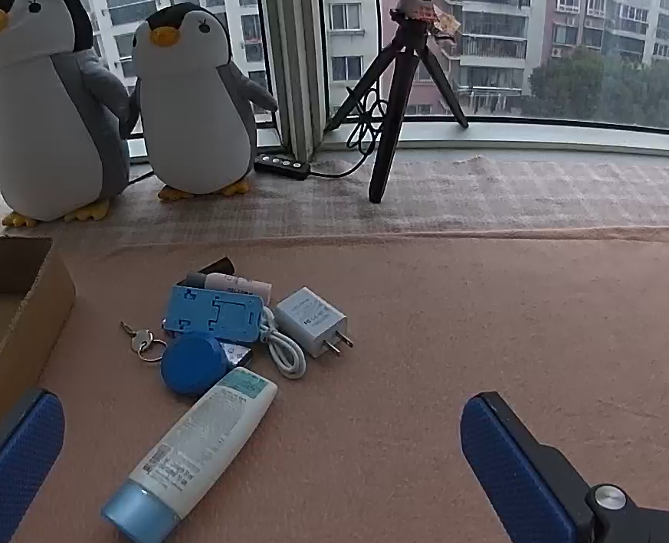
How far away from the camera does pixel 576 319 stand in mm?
371

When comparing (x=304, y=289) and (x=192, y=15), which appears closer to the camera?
(x=304, y=289)

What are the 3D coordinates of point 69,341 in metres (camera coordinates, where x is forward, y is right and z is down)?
(0.355, -0.224, 0.062)

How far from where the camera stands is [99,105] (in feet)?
1.496

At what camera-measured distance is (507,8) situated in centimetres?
50.6

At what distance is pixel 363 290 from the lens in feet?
1.318

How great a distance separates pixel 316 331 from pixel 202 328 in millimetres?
88

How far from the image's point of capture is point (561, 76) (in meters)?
0.571

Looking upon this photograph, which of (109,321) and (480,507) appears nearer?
(480,507)

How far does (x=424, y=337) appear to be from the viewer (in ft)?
1.193

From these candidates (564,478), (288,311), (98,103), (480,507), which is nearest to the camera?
(564,478)

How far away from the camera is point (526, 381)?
1.081ft

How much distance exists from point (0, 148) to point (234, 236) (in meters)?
0.299

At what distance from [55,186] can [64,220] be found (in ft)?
0.164

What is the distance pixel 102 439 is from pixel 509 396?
293 millimetres

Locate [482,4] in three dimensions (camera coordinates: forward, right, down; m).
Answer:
(0.504, 0.197, -0.326)

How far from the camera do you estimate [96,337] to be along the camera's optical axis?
36.0 centimetres

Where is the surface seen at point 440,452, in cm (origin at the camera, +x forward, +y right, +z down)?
(29.2, 7.3, 11.8)

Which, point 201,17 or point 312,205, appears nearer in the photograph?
point 201,17

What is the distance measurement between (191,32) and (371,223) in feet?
0.858

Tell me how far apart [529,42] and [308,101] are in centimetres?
31.2

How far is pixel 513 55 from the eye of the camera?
21.66 inches

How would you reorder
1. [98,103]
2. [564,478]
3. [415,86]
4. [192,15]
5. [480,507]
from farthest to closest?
[415,86] > [98,103] > [192,15] > [480,507] > [564,478]
